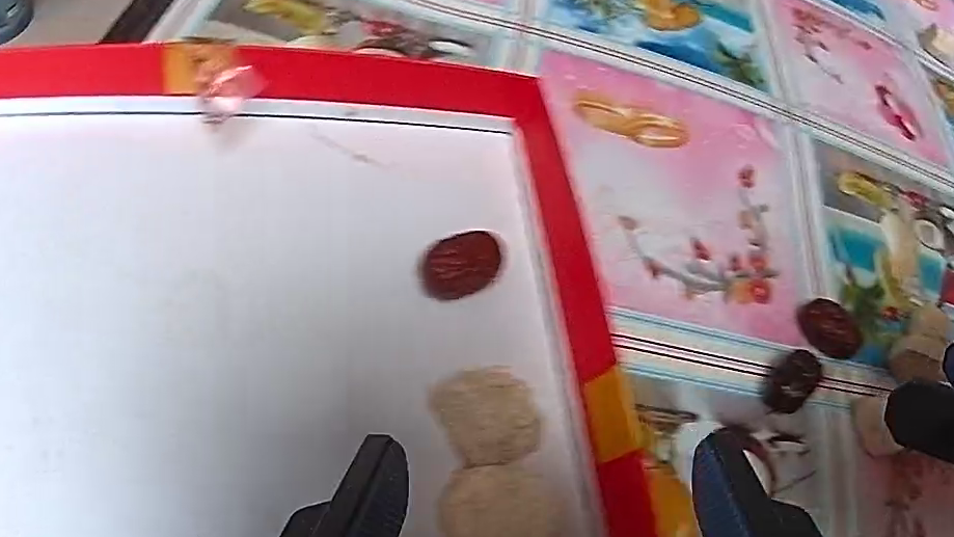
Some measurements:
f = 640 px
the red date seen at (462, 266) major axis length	2.9 centimeters
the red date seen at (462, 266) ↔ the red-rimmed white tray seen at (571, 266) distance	3.4 centimeters
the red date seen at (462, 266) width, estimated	2.0 centimeters
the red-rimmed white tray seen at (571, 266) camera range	20.2 centimeters
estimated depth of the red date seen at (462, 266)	19.4 centimeters
